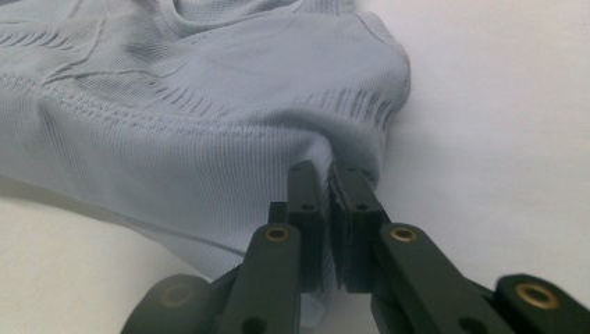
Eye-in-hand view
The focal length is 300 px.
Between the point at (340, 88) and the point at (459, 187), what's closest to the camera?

point at (340, 88)

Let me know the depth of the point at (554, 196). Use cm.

13.7

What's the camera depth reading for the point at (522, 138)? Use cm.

15.8

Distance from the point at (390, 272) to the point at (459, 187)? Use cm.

10.4

